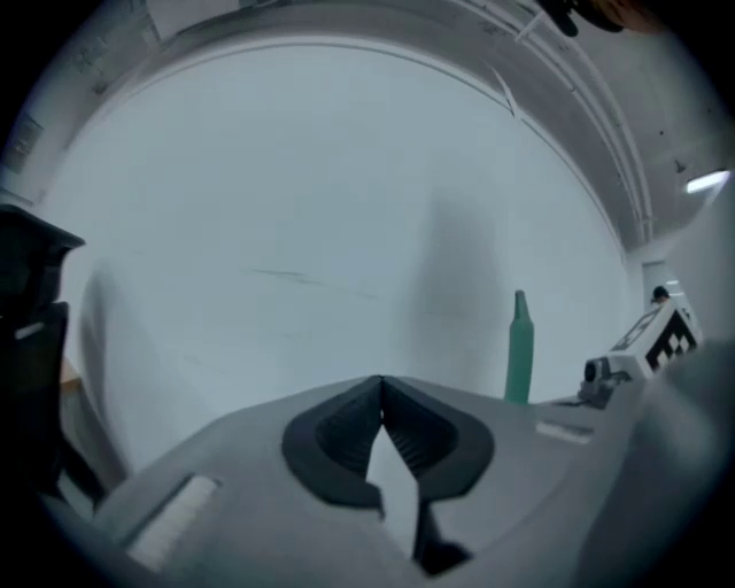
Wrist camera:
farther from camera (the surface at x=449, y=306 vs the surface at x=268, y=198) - the surface at x=449, y=306
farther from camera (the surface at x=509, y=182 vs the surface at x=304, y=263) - the surface at x=509, y=182
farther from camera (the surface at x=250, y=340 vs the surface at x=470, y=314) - the surface at x=470, y=314
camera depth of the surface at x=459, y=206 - 28.5 cm
